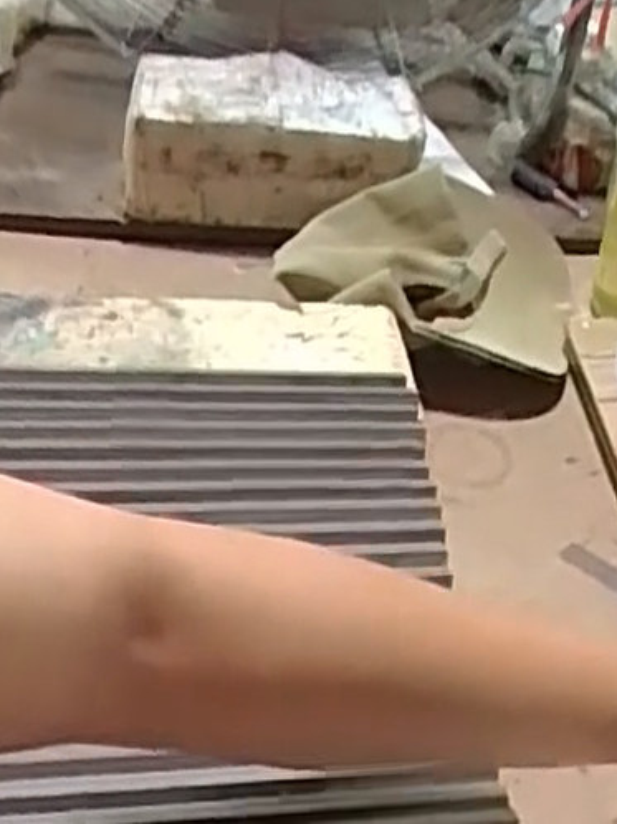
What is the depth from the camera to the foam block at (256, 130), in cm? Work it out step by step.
Edges: (123, 141), (425, 141)
Physical span across the view ≈ 23.1 cm
Span in the image = 425 - 123 = 302 px
Focal length ≈ 1170 px
Distance from the camera = focal length * physical span / span in the image = 1170 * 23.1 / 302 = 89.5 cm
